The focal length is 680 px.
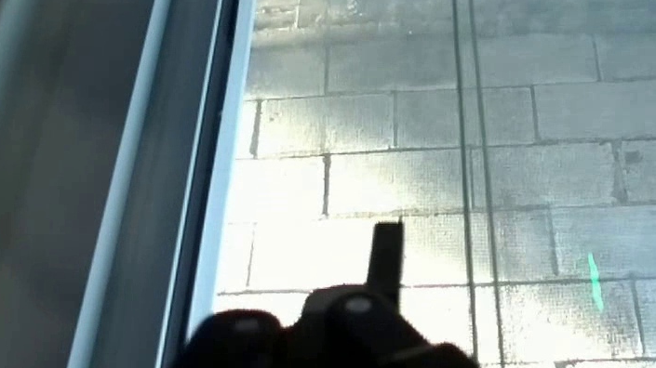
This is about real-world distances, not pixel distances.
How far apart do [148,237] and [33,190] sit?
0.136 ft

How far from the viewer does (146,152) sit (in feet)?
0.878

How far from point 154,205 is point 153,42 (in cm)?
7.1

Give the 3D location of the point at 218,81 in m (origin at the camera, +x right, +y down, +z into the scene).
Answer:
(-0.046, -0.044, 0.299)

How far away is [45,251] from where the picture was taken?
0.236 metres

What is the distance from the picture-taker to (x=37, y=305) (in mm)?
227

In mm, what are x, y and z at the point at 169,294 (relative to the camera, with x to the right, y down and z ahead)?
(-52, 37, 238)

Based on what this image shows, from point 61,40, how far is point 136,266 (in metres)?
0.102

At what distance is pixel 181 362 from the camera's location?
0.351 ft

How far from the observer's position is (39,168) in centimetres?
25.4

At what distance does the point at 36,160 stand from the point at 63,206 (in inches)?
0.94

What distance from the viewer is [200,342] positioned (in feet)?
0.367

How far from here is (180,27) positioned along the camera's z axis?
298 mm

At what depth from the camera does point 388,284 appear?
0.427 feet

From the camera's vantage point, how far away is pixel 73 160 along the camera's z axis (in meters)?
0.254

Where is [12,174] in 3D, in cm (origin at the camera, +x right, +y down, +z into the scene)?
(-10.9, -0.3, 25.3)

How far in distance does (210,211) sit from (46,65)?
0.273ft
